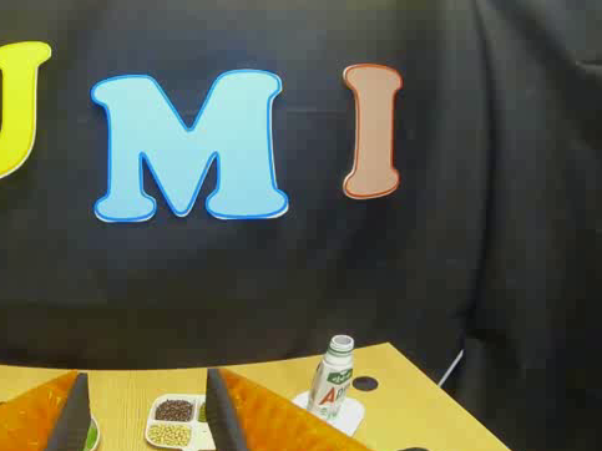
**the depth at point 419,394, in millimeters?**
746

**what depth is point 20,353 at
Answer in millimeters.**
641

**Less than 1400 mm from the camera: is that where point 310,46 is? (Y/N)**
Y

